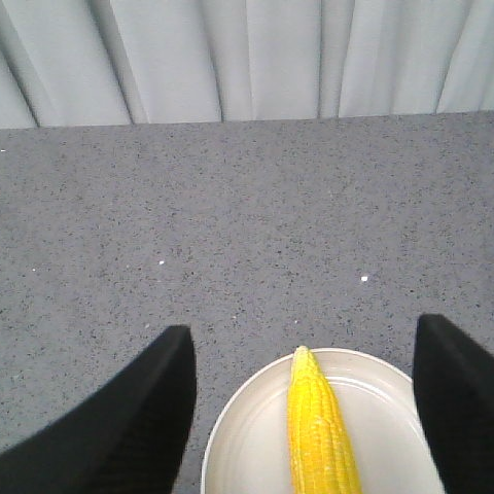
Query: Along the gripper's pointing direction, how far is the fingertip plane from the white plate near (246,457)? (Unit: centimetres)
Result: ~21.1 centimetres
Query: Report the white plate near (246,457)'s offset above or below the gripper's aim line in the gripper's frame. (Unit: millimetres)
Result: down 247 millimetres
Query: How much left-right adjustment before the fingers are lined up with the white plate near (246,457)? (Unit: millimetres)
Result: left 41 millimetres
